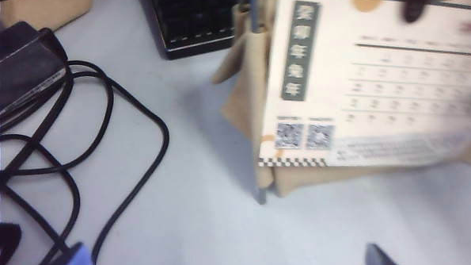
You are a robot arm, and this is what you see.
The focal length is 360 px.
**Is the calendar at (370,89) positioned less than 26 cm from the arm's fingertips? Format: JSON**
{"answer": true}

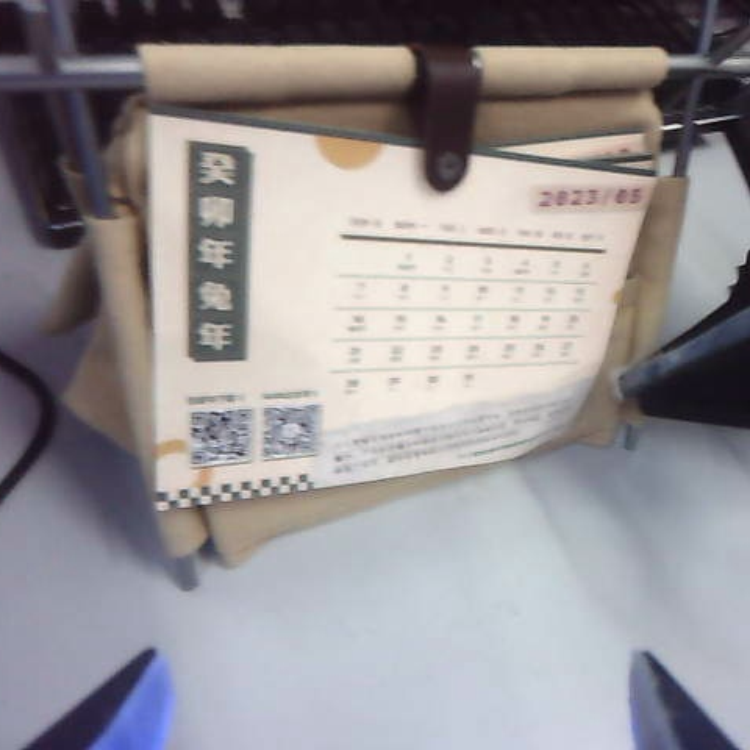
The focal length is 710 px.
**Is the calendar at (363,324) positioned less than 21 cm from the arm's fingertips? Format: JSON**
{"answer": true}

